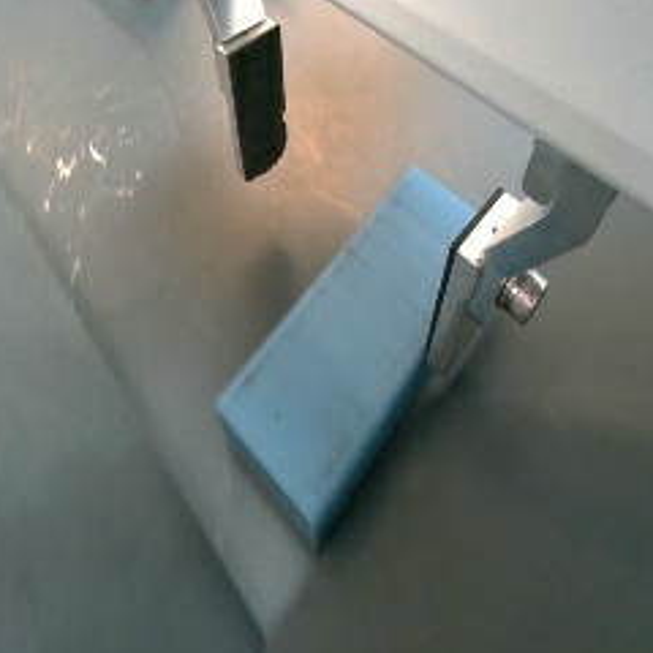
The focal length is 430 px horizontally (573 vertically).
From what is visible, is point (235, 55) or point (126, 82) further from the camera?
point (126, 82)

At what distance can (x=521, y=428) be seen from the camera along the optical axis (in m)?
0.14

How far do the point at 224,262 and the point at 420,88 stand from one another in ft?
0.41

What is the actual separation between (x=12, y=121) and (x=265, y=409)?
0.639 feet

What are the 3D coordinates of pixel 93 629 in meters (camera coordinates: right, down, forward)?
(-0.050, 0.049, 0.091)

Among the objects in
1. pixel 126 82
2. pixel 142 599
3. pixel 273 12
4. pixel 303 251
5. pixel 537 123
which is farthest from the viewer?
pixel 273 12

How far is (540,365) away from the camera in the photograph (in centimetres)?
15.4

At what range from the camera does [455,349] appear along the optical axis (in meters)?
0.13

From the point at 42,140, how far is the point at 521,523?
0.800 feet

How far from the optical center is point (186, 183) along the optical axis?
194mm

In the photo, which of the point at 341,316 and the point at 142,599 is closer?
the point at 142,599

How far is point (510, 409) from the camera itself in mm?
147

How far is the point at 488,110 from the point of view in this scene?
8.44 inches

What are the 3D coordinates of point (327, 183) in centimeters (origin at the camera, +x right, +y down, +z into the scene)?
(0.1, -4.9, 19.4)

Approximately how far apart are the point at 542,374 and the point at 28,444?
16.2cm

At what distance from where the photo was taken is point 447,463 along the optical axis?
140 millimetres

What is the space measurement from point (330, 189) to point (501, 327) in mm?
86

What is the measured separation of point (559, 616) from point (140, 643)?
0.368 ft

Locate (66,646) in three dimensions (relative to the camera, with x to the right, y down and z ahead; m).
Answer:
(-0.053, 0.049, 0.086)

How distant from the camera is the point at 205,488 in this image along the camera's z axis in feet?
0.45

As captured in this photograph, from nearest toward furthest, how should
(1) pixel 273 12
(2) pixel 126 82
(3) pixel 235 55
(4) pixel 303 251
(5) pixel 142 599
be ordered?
(5) pixel 142 599 → (3) pixel 235 55 → (4) pixel 303 251 → (2) pixel 126 82 → (1) pixel 273 12

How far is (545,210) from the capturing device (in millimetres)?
91

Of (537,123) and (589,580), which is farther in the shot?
(589,580)
